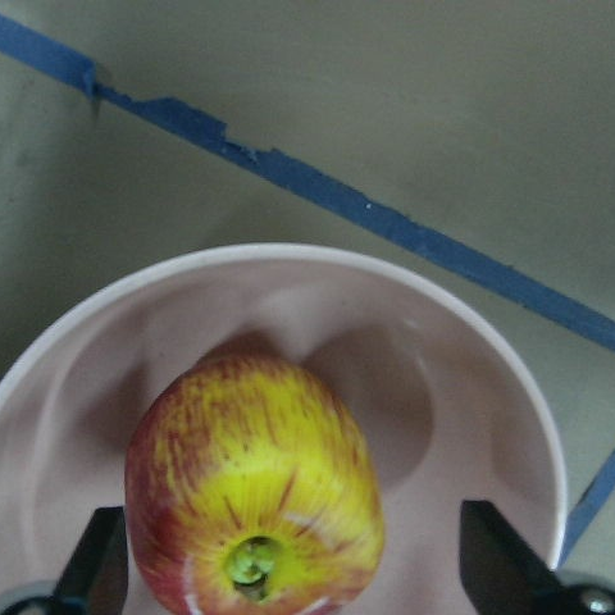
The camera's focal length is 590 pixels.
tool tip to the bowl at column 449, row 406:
6 cm
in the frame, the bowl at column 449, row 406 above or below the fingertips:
above
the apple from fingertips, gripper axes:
1 cm left; 1 cm up; 2 cm back
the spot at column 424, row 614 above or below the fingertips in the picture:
below
